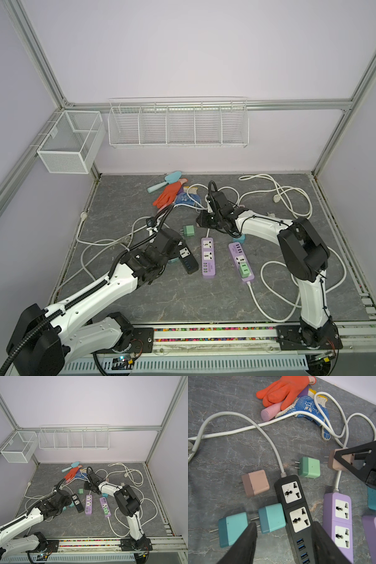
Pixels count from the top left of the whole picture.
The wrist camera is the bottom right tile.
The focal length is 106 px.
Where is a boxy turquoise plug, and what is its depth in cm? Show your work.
Pixel: (272, 518)
Edge pixels: (259, 521), (284, 515)
Size in the image = sqrt((284 - 259)^2 + (521 - 515)^2) = 26 px
True size: about 4.5 cm
Depth = focal length * true size / size in the image = 106 * 4.5 / 26 = 18.3 cm
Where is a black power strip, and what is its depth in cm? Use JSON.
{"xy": [293, 503], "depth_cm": 20.7}
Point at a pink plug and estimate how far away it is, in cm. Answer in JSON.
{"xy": [331, 462], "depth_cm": 24.2}
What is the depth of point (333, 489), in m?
0.262
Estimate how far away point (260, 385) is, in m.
0.318
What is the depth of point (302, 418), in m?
0.319
